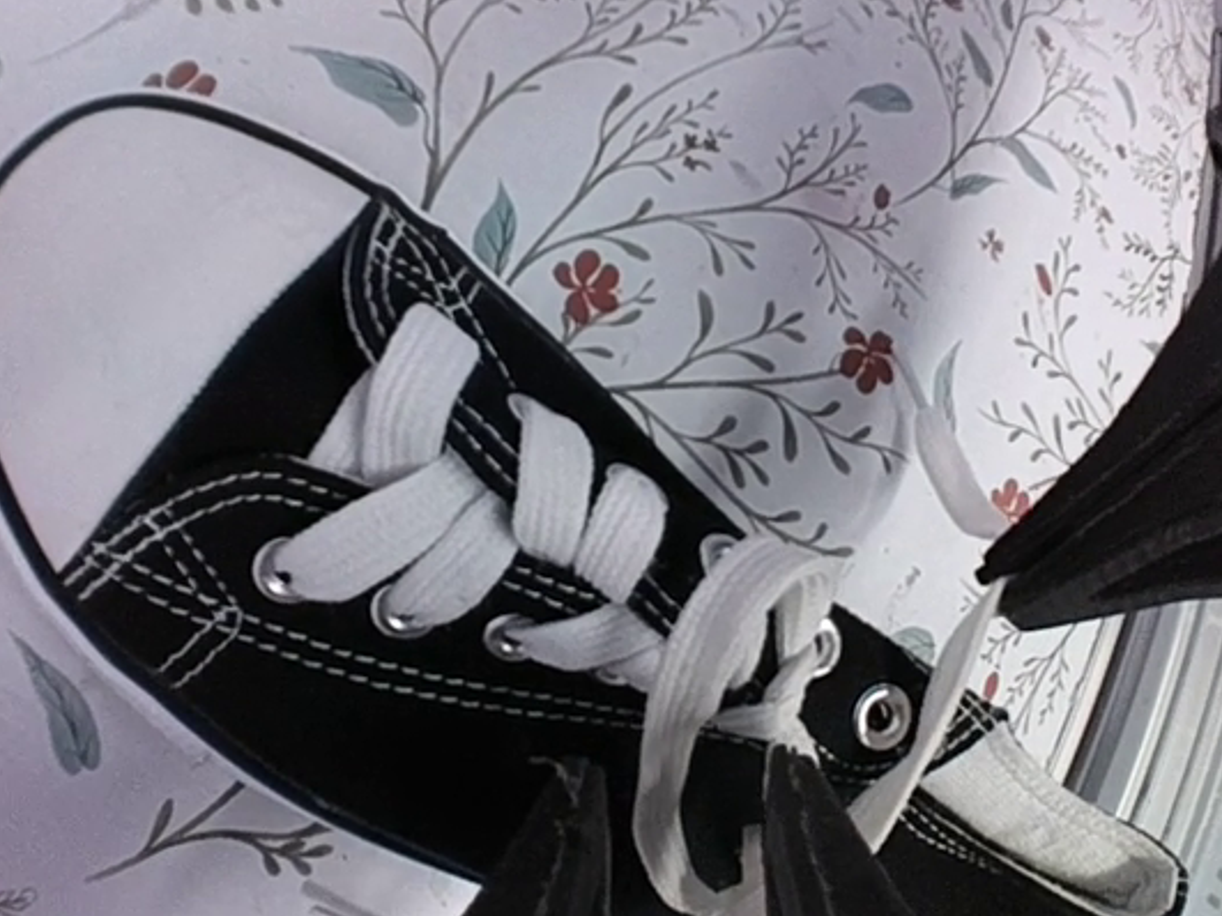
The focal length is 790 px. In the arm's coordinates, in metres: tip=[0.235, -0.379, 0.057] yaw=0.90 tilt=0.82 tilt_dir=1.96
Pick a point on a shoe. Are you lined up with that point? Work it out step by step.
Shoe: pixel (321, 498)
Where the gripper would land, going straight down: (683, 784)
Offset right in the picture ~ -0.047 m
Offset up in the picture ~ 0.037 m
Picture right, in the arm's axes = (cos(yaw), sin(yaw)) = (cos(0.90), sin(0.90)) = (0.622, 0.783)
Picture up, in the arm's axes = (-sin(yaw), cos(yaw)) = (-0.783, 0.622)
Move = offset right * picture right + offset up * picture up = -0.047 * (0.622, 0.783) + 0.037 * (-0.783, 0.622) = (-0.058, -0.014) m
Target = tip + move = (0.235, -0.379) + (-0.058, -0.014) = (0.177, -0.393) m
Length of the move = sqrt((-0.058)**2 + (-0.014)**2) = 0.060 m
Lined up (within 0.02 m)? 0.060 >= 0.02, so no
